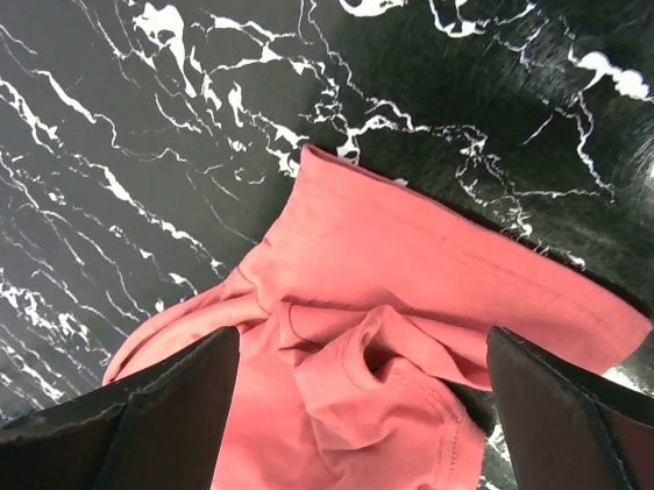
Give me the depth of the pink cloth at 368,298.
a) 6 centimetres
b) 56 centimetres
c) 13 centimetres
d) 27 centimetres
=> d) 27 centimetres
